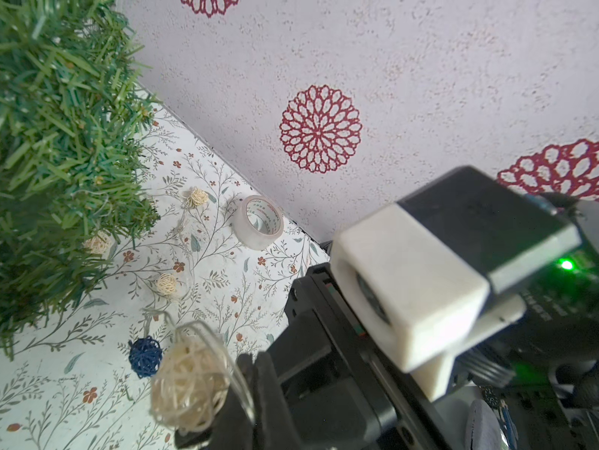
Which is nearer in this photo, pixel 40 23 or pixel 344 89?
pixel 40 23

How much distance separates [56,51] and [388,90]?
1.558 feet

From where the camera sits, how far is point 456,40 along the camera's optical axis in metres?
0.416

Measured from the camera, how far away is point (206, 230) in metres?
0.437

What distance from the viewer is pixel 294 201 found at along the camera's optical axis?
2.134ft

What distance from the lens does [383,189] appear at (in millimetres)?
574

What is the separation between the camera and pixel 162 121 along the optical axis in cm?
49.1

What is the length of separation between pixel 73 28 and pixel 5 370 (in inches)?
12.32

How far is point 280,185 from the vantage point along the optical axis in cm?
63.7

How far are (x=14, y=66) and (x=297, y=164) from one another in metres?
0.515

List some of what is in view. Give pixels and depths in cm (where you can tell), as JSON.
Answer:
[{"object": "blue ball", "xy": [146, 357], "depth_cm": 29.0}, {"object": "cream ball", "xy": [190, 390]}, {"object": "tree", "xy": [14, 137], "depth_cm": 10.5}]

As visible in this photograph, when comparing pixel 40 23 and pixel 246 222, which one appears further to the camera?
pixel 246 222

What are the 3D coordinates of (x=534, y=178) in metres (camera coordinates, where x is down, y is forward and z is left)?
(-0.074, 0.496, -0.389)

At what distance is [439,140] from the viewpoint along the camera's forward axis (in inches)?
19.46

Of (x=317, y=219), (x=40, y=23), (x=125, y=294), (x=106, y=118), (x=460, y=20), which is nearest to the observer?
(x=40, y=23)

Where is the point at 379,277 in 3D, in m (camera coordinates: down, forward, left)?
(0.014, 0.074, -0.021)

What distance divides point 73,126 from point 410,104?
495mm

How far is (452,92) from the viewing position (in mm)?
452
